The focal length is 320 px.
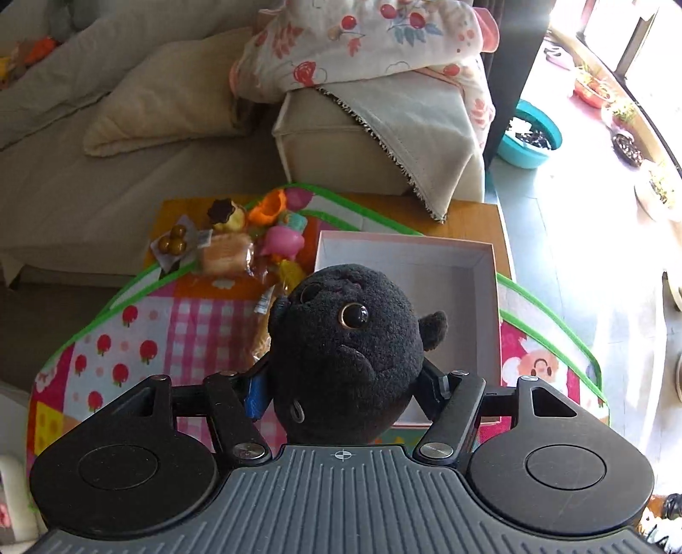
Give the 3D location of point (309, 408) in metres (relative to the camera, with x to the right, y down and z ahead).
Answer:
(-0.012, 0.045, 0.106)

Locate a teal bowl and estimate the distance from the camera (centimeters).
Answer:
[529, 137], 111.6 centimeters

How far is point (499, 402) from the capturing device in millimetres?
85

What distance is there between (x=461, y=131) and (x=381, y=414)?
13.80 inches

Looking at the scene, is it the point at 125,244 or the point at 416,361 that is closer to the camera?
the point at 416,361

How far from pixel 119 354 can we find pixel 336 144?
408 millimetres

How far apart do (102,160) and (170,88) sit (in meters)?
0.294

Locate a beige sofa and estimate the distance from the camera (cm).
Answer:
(142, 191), 55.9 cm

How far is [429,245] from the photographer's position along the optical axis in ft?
1.164

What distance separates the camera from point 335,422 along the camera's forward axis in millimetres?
106

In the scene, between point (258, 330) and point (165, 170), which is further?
point (165, 170)

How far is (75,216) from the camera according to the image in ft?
1.848

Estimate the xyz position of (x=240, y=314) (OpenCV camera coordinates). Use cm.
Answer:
(-12.8, 4.1, 38.5)

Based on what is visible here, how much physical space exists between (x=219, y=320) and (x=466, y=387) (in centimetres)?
35.2

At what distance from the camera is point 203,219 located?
1.468 feet

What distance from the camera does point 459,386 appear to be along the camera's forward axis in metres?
0.089

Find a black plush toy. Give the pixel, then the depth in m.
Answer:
(348, 354), 0.104 m

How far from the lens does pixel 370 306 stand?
0.112m

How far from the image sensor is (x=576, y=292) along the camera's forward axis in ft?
3.138

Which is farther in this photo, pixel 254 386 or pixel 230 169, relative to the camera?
pixel 230 169

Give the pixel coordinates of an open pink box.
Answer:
(452,298)
